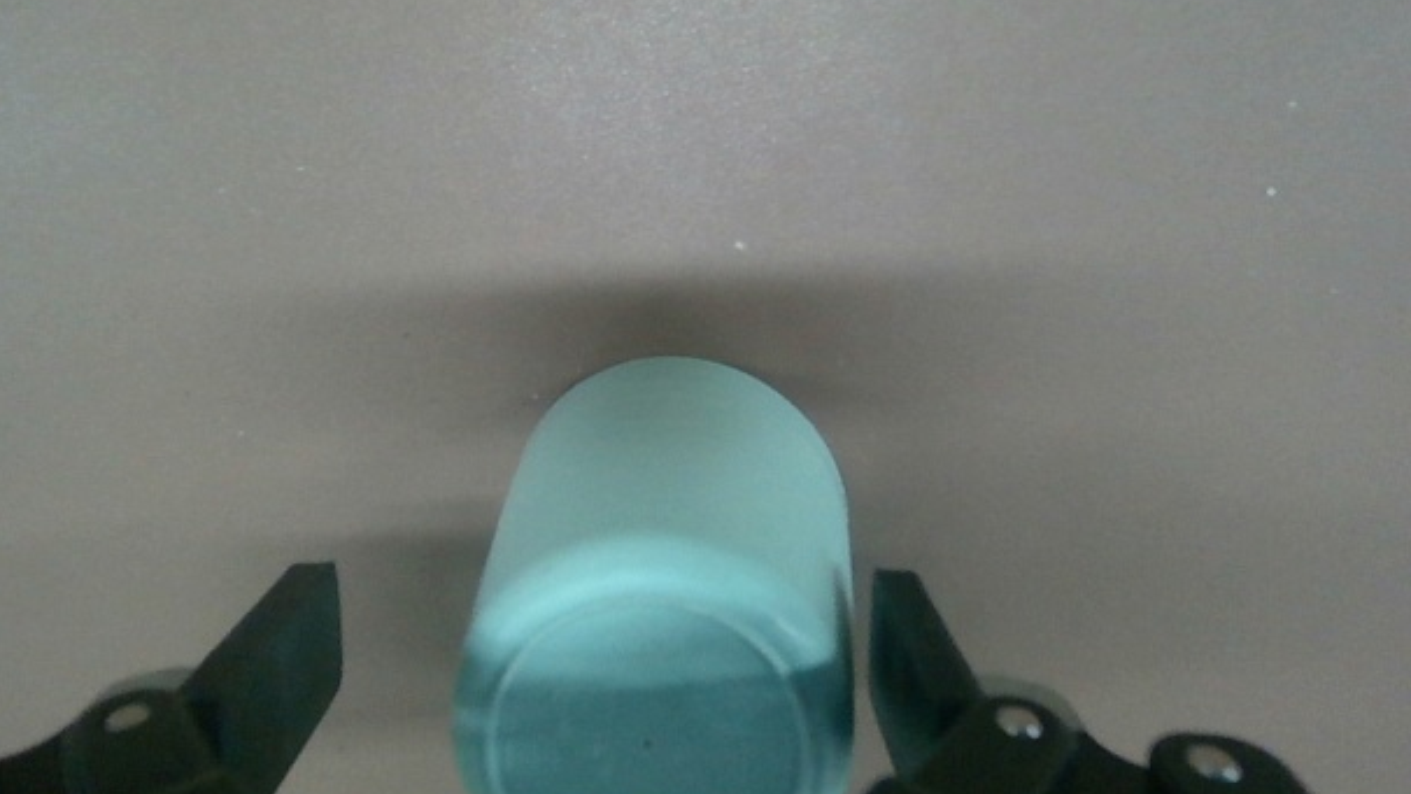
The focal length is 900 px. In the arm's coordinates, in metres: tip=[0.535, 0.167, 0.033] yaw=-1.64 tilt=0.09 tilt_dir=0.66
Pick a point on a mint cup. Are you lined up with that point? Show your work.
Mint cup: at (655, 662)
Going straight down, the gripper lands at: (614, 592)
Gap right in the picture ≈ 0.010 m
Gap up in the picture ≈ 0.009 m (measured in the arm's xy plane; from this camera angle, the point appears below the landing spot)
Picture right, in the arm's axes = (cos(yaw), sin(yaw)) = (cos(-1.64), sin(-1.64)) = (-0.069, -0.998)
Picture up, in the arm's axes = (-sin(yaw), cos(yaw)) = (0.998, -0.069)
Move = gap right × picture right + gap up × picture up = 0.010 × (-0.069, -0.998) + 0.009 × (0.998, -0.069) = (0.008, -0.011) m
New position = tip + move = (0.535, 0.167) + (0.008, -0.011) = (0.543, 0.156) m
Distance to move = √(0.008² + (-0.011)²) = 0.014 m
Lined up (within 0.02 m)? 0.014 < 0.02, so yes
